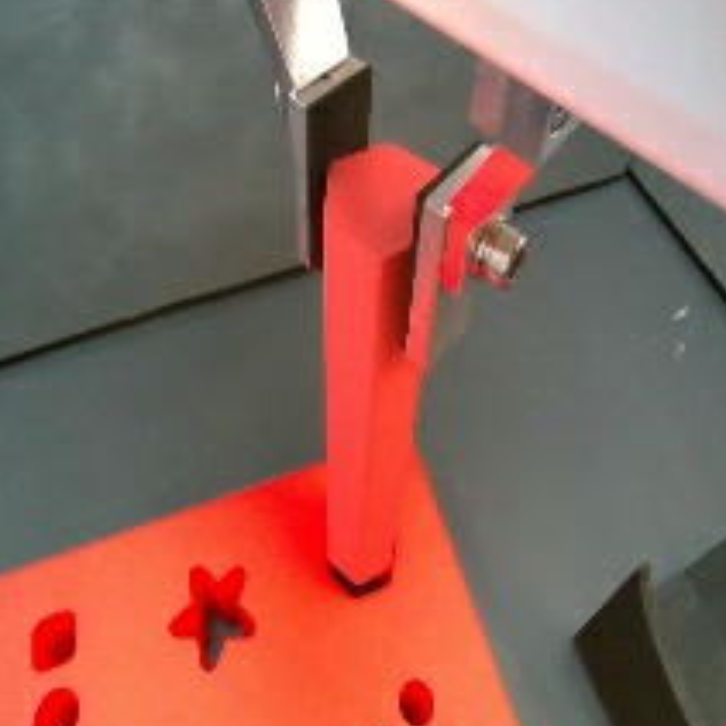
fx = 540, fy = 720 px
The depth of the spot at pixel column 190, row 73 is 36.2 centimeters.
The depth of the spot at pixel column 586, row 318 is 41.0 centimeters.
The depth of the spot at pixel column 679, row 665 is 28.4 centimeters.
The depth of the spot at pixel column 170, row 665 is 22.4 centimeters.
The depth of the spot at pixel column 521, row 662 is 28.5 centimeters.
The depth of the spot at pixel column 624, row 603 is 24.8 centimeters.
